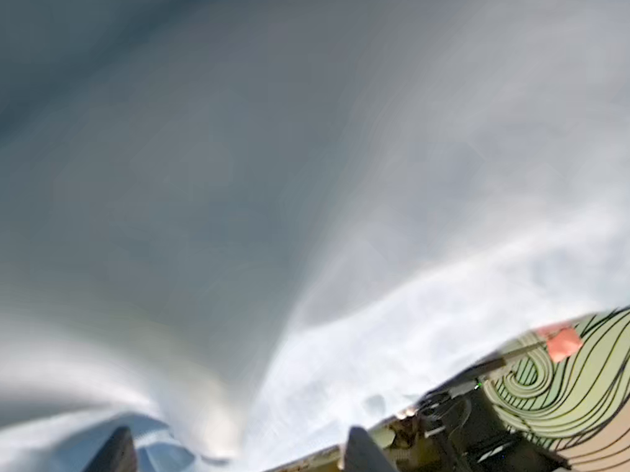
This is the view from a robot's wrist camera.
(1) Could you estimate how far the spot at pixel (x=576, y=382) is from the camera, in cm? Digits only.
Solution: 78.7
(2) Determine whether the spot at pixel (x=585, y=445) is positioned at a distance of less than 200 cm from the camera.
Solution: yep
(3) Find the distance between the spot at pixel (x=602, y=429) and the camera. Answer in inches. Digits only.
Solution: 30.2
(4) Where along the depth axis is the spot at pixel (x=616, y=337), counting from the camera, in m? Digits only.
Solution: 0.750
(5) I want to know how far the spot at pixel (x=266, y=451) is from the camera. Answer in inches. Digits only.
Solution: 5.6
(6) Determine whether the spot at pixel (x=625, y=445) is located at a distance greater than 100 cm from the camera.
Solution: nope
